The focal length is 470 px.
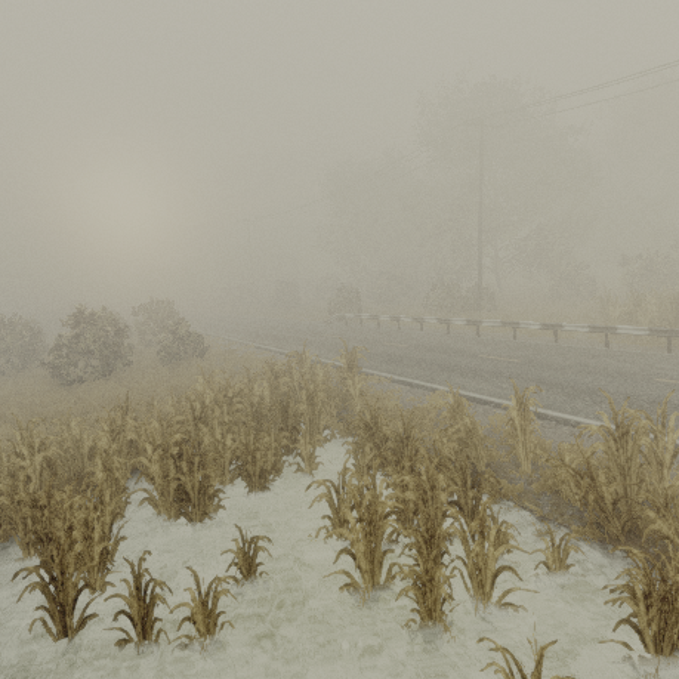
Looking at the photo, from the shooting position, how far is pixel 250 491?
9.76m

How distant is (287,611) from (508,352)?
13.8 m

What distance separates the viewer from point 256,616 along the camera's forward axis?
7.01 m

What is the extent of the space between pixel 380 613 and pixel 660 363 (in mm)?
12608

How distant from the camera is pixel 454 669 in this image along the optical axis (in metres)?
6.08

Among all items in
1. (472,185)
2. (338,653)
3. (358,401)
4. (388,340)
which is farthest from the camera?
(472,185)

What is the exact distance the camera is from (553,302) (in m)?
31.1

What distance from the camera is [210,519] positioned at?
8.50 metres

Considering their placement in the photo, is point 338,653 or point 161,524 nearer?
point 338,653

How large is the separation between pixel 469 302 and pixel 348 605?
26.6m

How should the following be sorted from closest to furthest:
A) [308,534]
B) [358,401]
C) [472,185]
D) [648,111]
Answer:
[308,534] < [358,401] < [472,185] < [648,111]

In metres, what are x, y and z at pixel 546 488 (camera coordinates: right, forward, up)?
(3.46, 8.54, -2.51)

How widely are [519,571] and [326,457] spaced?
17.6 ft

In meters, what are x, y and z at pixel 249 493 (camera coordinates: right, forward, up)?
(-2.01, 10.33, -3.35)

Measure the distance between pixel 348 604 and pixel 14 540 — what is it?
6448mm

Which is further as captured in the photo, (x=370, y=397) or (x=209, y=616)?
(x=370, y=397)

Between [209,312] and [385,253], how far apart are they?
23.7 m

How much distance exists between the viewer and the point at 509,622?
6797 millimetres

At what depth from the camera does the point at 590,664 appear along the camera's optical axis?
20.0ft

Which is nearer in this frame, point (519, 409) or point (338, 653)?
point (338, 653)

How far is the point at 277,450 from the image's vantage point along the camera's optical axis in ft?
34.3
